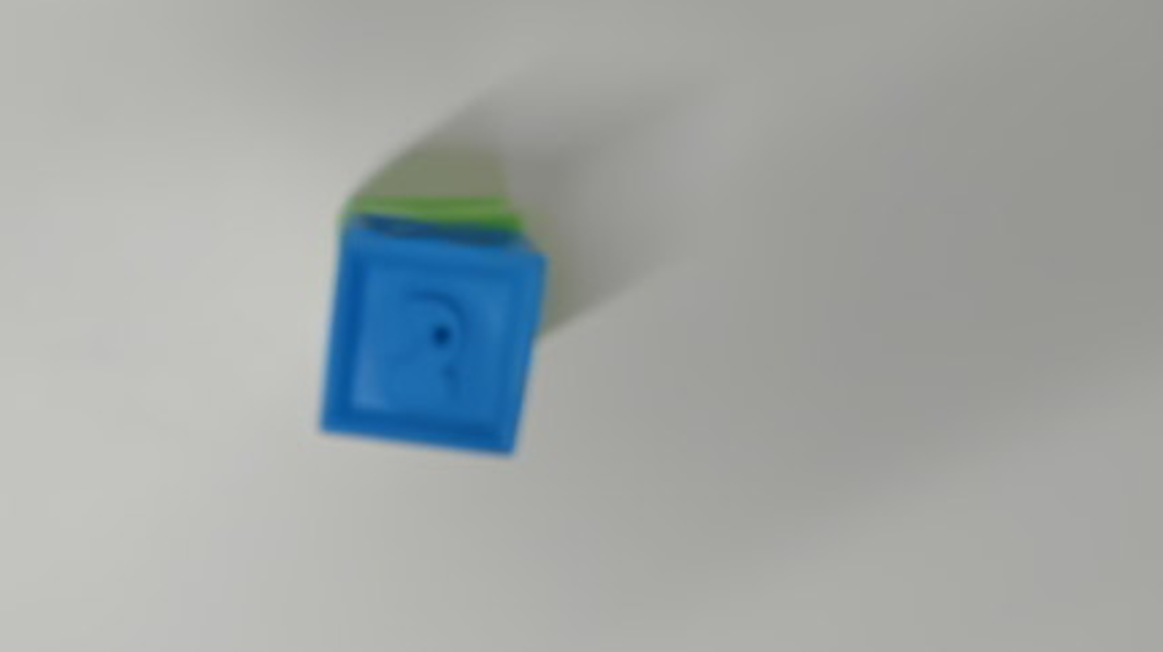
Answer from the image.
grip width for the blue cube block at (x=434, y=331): 0.051 m
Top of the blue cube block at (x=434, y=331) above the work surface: 0.103 m
